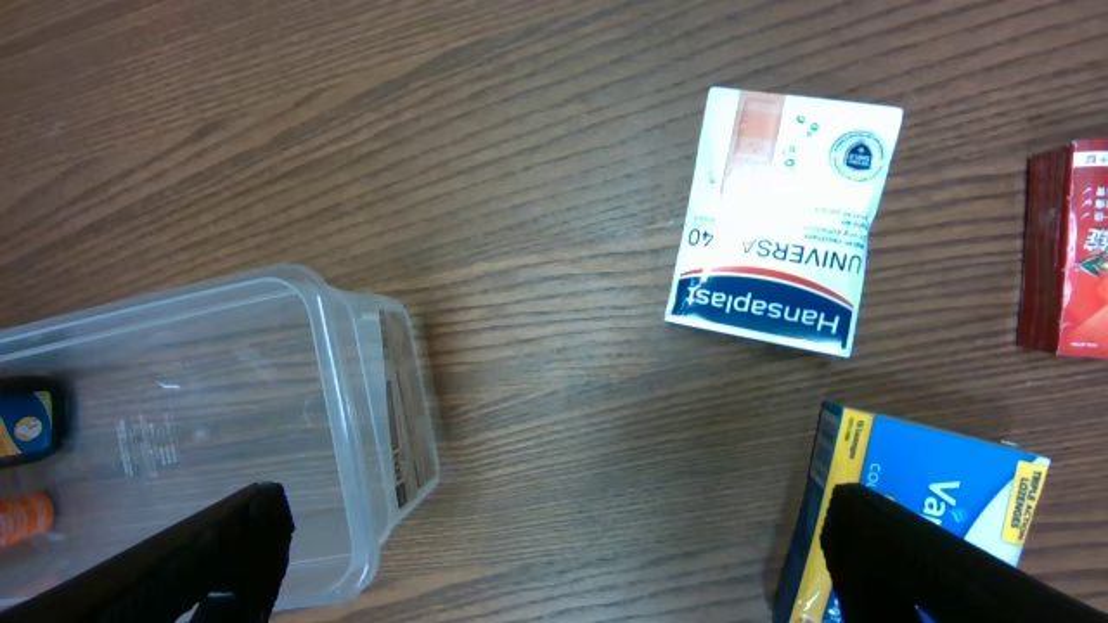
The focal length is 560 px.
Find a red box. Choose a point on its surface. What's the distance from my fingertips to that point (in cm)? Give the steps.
Where the fingertips would meet: pixel (547, 515), depth ≈ 9.5 cm
Red box: pixel (1063, 308), depth ≈ 22.6 cm
Ahead = object depth - fingertip depth = 22.6 - 9.5 = 13.1 cm
Right of the fingertips ≈ 21.0 cm
Down from the fingertips ≈ -3.5 cm
Distance = √(ahead² + right² + down²) = √(13.1² + 21.0² + (-3.5)²) = 25.0 cm
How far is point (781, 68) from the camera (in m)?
0.274
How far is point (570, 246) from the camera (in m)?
0.296
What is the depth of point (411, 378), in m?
0.290
